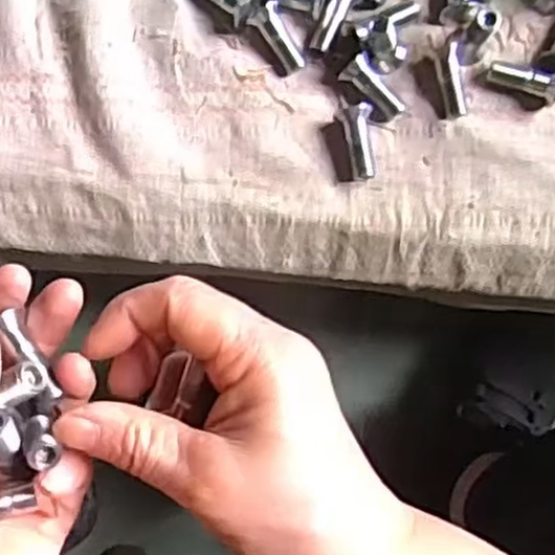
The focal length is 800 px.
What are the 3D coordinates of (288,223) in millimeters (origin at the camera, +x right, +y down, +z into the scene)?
(5, -27, 398)

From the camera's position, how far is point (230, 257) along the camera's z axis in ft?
1.350

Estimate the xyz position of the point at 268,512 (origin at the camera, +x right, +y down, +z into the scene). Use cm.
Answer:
(-0.3, 7.0, 23.8)

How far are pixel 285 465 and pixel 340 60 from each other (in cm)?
23.6

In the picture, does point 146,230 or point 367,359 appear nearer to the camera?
point 146,230

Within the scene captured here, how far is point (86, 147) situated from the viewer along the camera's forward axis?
0.391m

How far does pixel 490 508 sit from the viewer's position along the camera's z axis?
536mm

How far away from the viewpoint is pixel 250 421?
24.3 centimetres

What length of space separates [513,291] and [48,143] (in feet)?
0.833

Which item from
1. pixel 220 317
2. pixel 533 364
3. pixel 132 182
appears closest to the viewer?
pixel 220 317

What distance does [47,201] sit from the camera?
39.1 centimetres

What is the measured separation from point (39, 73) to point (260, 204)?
131 mm

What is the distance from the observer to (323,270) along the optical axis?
421mm

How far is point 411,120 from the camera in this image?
16.00 inches

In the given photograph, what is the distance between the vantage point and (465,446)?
2.132ft

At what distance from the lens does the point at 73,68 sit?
39.8 centimetres

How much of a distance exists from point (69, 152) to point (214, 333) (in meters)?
0.183

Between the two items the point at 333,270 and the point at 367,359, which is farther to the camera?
the point at 367,359

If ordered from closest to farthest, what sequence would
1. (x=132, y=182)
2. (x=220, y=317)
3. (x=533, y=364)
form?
(x=220, y=317), (x=132, y=182), (x=533, y=364)

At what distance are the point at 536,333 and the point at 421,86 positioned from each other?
307 millimetres

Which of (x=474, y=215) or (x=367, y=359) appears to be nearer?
(x=474, y=215)

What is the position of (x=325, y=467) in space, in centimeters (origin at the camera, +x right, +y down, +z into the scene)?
(1.4, 5.9, 25.1)

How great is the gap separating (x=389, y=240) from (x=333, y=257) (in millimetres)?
30
